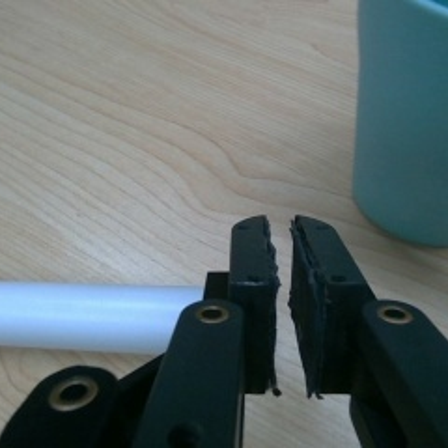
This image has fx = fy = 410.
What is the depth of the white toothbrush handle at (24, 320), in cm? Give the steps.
Physical size ≈ 2.4 cm
Opposite edges: (24, 346), (26, 282)
Size in the image = √((26 - 24)² + (346 - 282)²) = 64 px
Distance from the camera = focal length · physical size / size in the image = 410 · 2.4 / 64 = 15.4 cm
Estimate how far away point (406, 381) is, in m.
0.055
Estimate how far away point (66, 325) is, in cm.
14.7
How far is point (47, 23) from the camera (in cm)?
29.6
